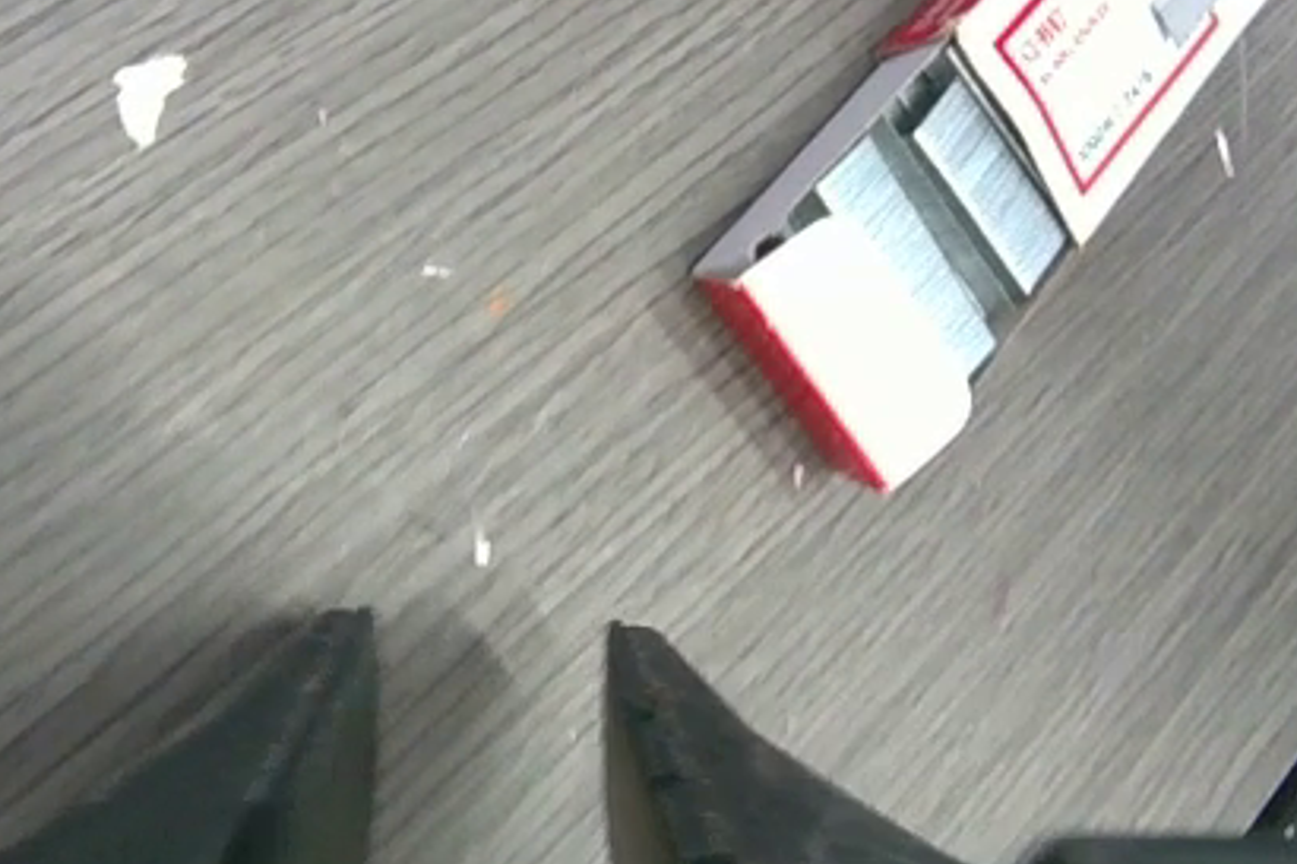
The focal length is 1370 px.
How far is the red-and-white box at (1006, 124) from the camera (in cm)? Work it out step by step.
True size ≈ 4.0 cm
Edges: (897, 32), (1110, 211)
Size in pixels = sqrt((1110 - 897)^2 + (211 - 32)^2) = 278 px
Distance from the camera = focal length * true size / size in pixels = 1370 * 4.0 / 278 = 19.7 cm
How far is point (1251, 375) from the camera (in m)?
0.236
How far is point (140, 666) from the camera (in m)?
0.143
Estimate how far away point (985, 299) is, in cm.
18.4
